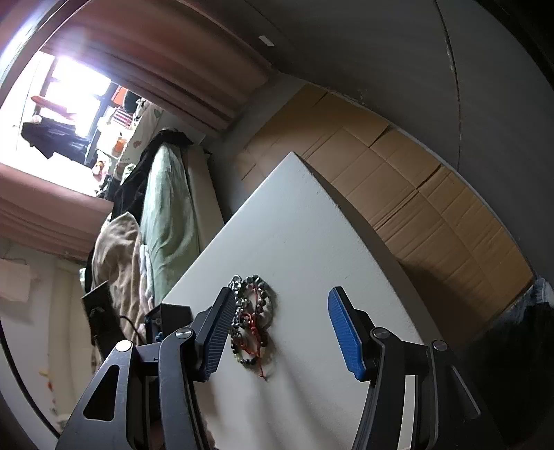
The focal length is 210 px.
depth reading for the point at [109, 170]: 1624 millimetres
the point at [284, 114] camera distance: 1049 millimetres
the point at [338, 309] distance from lens: 99 millimetres
depth to the point at [232, 204]: 1120 millimetres
